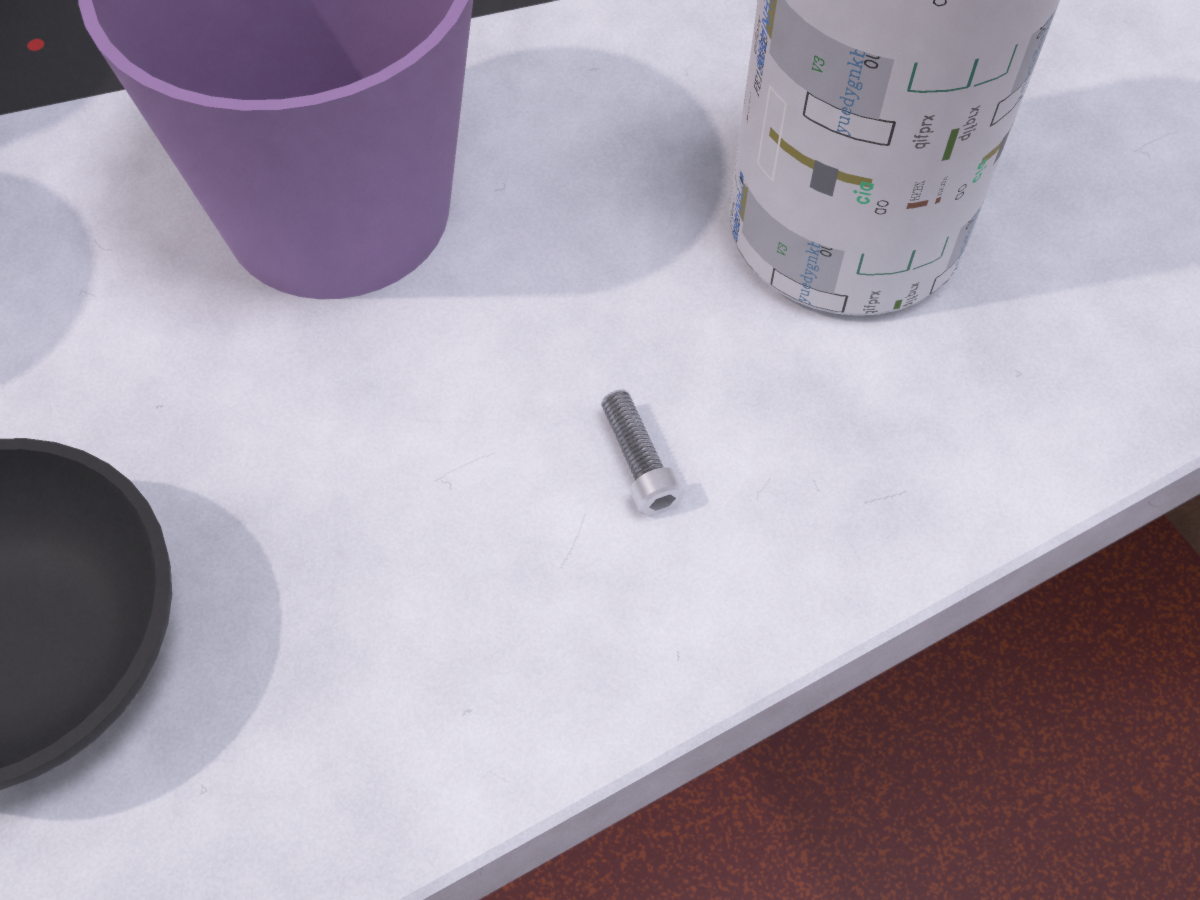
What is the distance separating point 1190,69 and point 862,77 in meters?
0.178

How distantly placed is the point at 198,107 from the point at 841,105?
140 mm

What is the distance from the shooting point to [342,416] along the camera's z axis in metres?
0.350

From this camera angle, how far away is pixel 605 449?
34.6cm

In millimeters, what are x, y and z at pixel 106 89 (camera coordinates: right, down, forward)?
(-148, -108, 407)

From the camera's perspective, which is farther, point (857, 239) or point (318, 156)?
point (857, 239)

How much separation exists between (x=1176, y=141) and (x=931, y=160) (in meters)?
0.132

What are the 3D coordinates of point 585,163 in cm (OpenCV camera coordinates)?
(-0.4, -8.3, 39.5)

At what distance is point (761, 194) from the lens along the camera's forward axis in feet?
1.132

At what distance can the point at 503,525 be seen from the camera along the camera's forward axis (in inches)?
13.17

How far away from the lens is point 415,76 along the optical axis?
30.1 cm

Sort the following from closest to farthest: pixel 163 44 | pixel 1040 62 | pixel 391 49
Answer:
pixel 163 44, pixel 391 49, pixel 1040 62

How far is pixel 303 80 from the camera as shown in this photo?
1.256 ft

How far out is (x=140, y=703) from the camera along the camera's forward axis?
311 millimetres

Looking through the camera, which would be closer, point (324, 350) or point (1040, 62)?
point (324, 350)

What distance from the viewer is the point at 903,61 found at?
28.6 cm

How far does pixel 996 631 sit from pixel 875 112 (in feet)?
2.893
